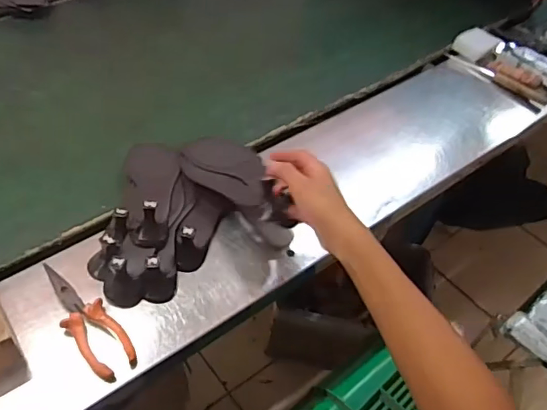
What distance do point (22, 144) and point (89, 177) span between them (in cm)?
11.4

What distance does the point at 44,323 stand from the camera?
0.537m

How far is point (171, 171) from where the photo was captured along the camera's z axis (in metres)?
0.702

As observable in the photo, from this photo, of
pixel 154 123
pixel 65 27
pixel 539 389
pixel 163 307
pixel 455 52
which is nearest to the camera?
pixel 163 307

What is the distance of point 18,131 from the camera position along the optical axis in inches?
28.71

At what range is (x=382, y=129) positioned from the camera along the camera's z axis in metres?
0.814

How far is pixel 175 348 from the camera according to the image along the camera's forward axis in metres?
0.550

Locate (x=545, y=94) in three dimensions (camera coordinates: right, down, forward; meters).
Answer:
(0.470, -0.189, 0.948)

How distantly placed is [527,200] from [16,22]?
50.31 inches

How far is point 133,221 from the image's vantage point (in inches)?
24.72

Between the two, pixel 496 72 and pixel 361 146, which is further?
pixel 496 72

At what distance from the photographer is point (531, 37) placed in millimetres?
1083

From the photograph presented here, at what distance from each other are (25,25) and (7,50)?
9.1 centimetres

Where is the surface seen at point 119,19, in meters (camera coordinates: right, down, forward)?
(-0.294, -0.350, 0.953)

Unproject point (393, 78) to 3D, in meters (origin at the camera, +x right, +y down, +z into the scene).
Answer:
(0.214, -0.229, 0.966)

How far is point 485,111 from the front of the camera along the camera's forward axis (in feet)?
3.151

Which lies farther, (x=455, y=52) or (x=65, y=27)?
(x=455, y=52)

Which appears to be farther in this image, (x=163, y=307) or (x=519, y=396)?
(x=519, y=396)

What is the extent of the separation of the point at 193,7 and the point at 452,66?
506mm

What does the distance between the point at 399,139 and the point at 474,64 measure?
11.58 inches

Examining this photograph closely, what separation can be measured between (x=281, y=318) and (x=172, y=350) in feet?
2.340

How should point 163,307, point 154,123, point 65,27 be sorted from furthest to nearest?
point 65,27 → point 154,123 → point 163,307

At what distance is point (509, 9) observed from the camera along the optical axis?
44.48 inches
